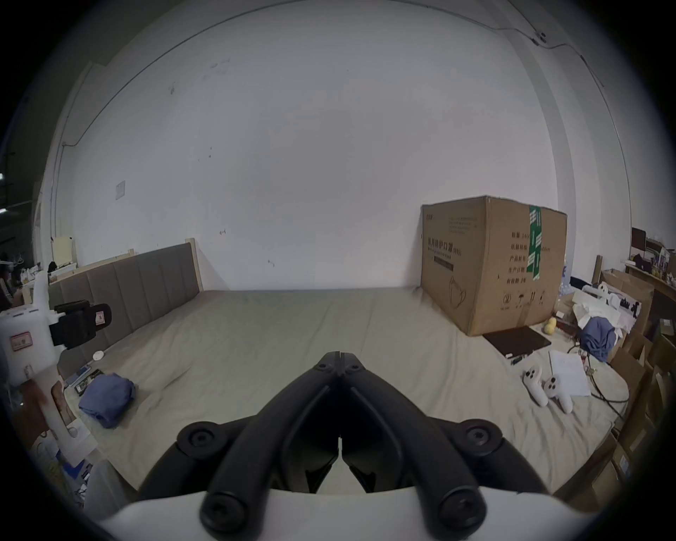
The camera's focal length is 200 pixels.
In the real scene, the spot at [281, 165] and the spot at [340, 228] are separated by five hundred twenty-three millimetres, point to point.
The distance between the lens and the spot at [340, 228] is one thousand one hundred twenty-nine millimetres.
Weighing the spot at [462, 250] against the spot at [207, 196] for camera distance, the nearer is the spot at [462, 250].
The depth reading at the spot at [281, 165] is one thousand fifty-one millimetres.
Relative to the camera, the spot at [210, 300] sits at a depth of one thousand forty-eight millimetres.
